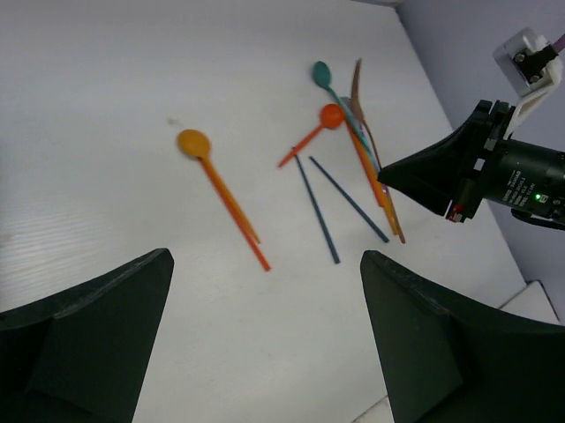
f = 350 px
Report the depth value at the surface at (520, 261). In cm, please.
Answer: 75.8 cm.
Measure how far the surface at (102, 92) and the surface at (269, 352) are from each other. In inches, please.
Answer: 14.6 in.
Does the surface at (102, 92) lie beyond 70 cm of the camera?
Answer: No.
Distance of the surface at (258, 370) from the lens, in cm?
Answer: 39.8 cm.
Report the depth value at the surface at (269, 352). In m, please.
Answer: 0.411 m.
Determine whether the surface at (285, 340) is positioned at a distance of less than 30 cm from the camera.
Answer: No.
